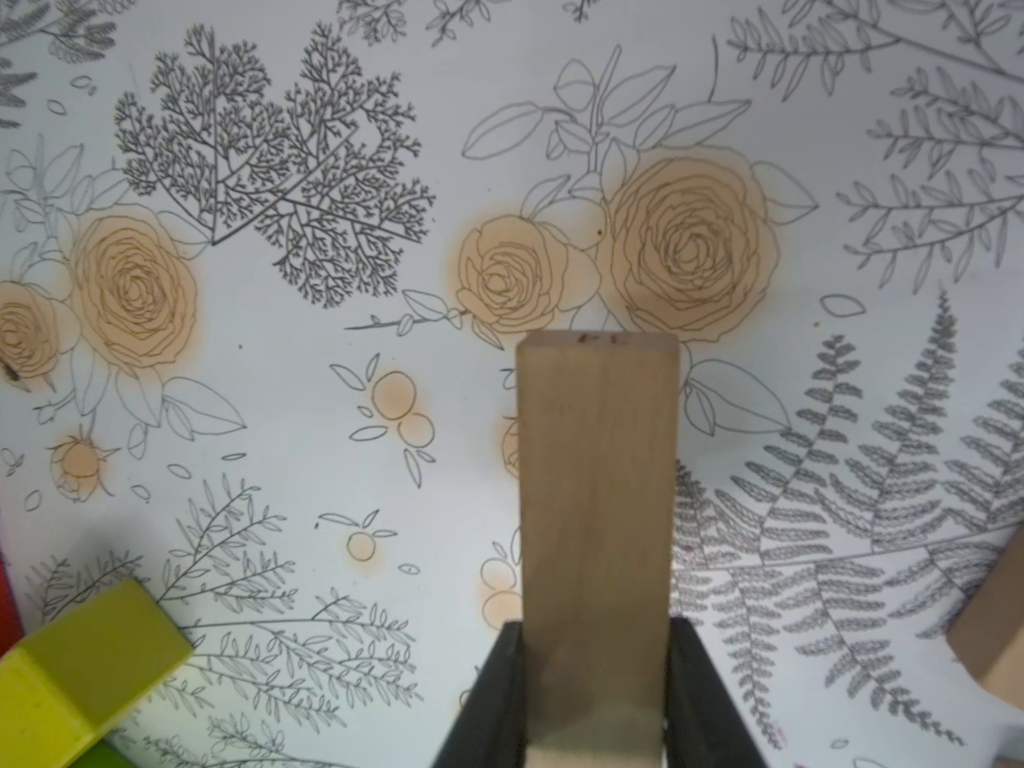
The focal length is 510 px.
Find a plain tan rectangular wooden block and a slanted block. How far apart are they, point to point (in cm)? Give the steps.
Plain tan rectangular wooden block: pixel (599, 380), depth ≈ 7.8 cm
Slanted block: pixel (73, 678), depth ≈ 13.4 cm
Difference in the image plane ≈ 15.6 cm
Depth difference = 13.4 − 7.8 = 5.6 cm
Distance = √(difference in the image plane² + depth difference²) = √(15.6² + 5.6²) = 16.6 cm
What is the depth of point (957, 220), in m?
0.108
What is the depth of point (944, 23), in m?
0.103
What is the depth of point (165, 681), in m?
0.151
